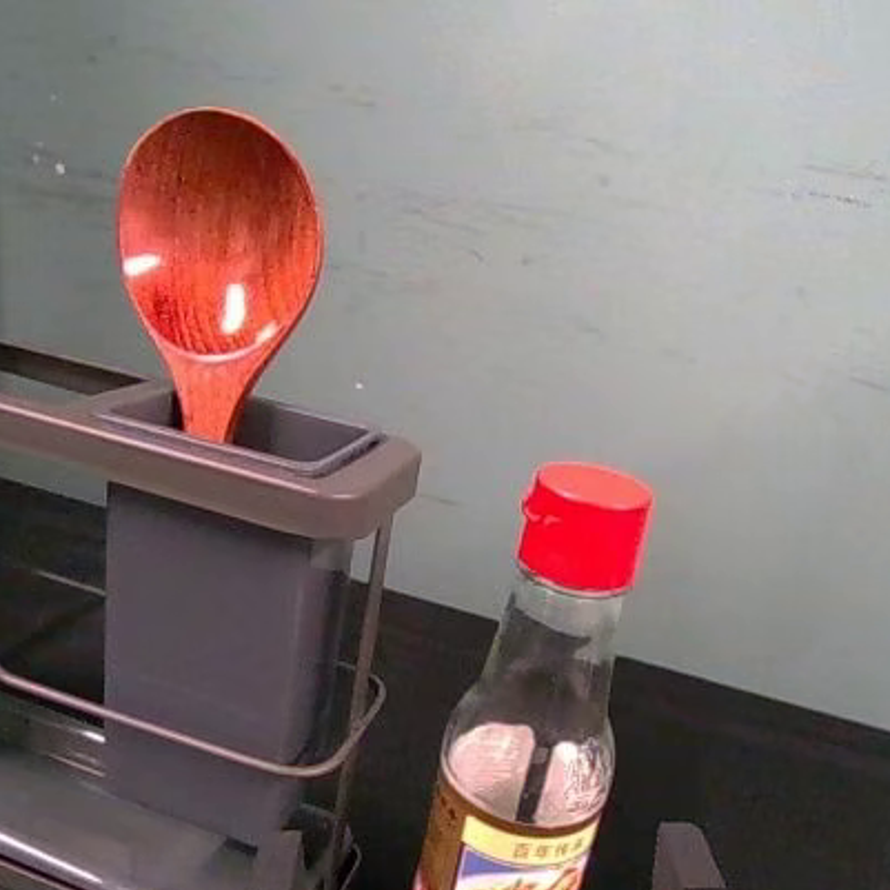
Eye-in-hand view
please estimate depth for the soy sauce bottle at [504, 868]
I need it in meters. ~0.224 m
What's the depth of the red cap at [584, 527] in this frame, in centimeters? ~19.7 cm
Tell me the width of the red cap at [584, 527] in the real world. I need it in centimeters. ~2.9 cm
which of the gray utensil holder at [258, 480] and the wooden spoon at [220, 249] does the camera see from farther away The wooden spoon
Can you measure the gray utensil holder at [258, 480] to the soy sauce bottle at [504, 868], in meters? ~0.117 m
